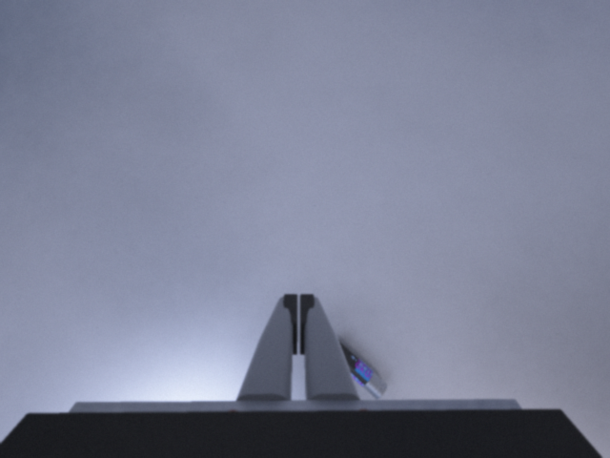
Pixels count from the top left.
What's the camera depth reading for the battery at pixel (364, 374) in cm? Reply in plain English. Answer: From the lens, the battery at pixel (364, 374) is about 23.4 cm away.
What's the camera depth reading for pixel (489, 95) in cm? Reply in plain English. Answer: From the lens, pixel (489, 95) is about 29.6 cm away.
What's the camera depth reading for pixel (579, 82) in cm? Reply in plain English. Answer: From the lens, pixel (579, 82) is about 29.3 cm away.
